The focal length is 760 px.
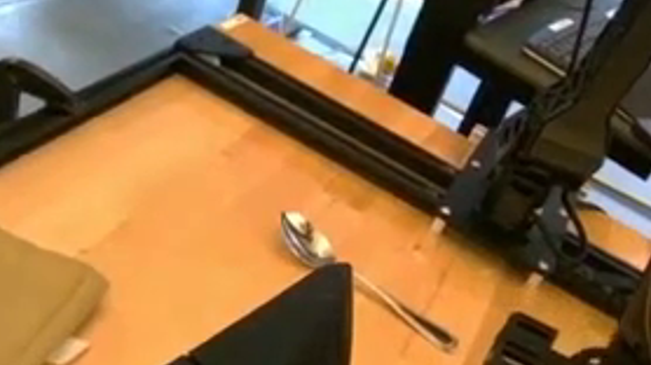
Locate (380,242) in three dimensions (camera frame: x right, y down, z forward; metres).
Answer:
(0.052, 0.054, 0.696)

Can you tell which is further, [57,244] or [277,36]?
[277,36]

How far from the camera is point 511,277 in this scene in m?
0.714

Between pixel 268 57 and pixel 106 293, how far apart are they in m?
0.407

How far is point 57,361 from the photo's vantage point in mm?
501

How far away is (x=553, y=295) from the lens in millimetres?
710

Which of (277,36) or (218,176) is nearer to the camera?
(218,176)

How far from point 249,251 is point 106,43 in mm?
2077

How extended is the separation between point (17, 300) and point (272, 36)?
497 millimetres

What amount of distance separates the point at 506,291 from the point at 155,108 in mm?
374

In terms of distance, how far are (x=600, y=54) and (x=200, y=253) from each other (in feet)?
1.189

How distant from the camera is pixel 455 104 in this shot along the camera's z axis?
105.7 cm

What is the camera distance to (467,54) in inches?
39.16

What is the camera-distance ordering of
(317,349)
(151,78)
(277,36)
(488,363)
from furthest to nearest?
(277,36) > (151,78) > (488,363) > (317,349)

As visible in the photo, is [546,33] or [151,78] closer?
[151,78]

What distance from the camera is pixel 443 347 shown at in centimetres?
61.3

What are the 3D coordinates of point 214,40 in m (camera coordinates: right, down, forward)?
(-0.116, -0.153, 0.843)

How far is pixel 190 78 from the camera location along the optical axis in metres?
0.804

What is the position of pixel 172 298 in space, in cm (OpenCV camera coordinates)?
(-10.8, 8.4, 57.1)

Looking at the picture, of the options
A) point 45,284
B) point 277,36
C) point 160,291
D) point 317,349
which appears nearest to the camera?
point 317,349

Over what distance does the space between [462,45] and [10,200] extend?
603 millimetres

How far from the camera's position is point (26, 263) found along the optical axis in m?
0.530

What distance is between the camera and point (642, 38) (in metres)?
0.573
